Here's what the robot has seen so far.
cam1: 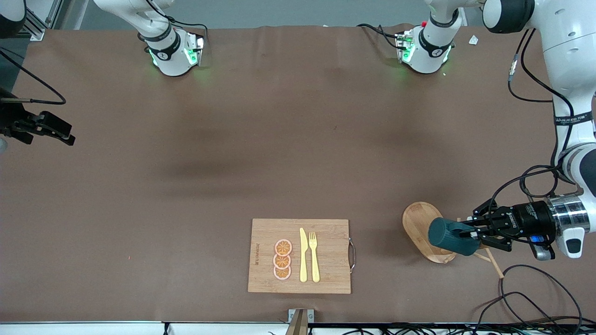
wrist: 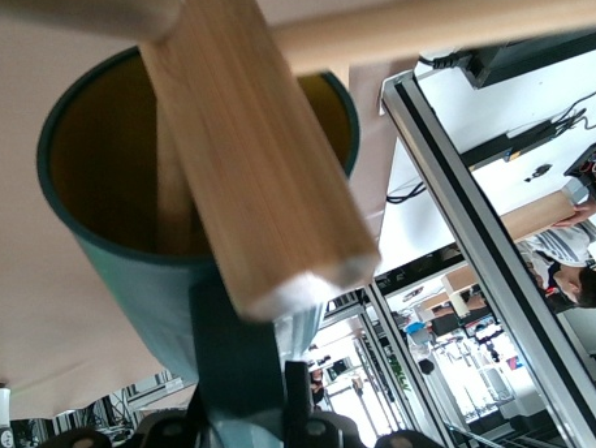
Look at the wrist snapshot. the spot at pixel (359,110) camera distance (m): 0.639
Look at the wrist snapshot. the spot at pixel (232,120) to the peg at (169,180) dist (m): 0.039
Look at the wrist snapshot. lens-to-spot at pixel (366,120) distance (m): 0.673
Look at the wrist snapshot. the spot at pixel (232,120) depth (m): 0.078
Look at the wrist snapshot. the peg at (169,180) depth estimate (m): 0.112
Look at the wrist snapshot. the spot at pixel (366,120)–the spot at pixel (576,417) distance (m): 0.412
